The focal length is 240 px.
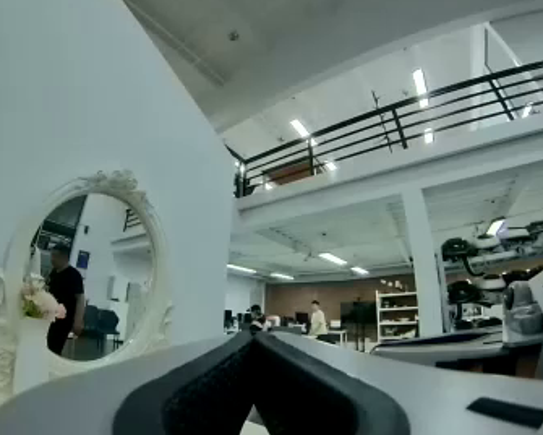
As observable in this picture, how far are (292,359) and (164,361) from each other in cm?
4.6

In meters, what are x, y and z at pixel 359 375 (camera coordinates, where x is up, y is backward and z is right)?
(-0.051, -0.069, 0.029)

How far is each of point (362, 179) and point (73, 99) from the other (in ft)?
8.419

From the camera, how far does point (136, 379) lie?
0.203ft

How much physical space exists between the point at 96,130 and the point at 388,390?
438 millimetres

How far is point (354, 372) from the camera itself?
72 mm

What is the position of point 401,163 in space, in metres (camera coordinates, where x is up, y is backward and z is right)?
(0.533, -2.274, 1.293)

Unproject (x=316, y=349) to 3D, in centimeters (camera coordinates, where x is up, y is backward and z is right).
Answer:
(-5.3, -9.1, 1.9)

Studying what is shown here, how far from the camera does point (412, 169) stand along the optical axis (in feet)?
7.385

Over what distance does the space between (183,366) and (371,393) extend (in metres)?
0.061

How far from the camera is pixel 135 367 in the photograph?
6.8 centimetres

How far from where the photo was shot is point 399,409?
0.051m

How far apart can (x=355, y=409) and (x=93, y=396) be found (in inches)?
2.84

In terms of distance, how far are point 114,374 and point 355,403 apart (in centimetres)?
7.4

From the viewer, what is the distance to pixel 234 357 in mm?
88

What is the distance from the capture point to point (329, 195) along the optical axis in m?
2.681

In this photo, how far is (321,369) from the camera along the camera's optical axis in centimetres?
7.4

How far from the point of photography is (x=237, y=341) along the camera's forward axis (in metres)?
0.096
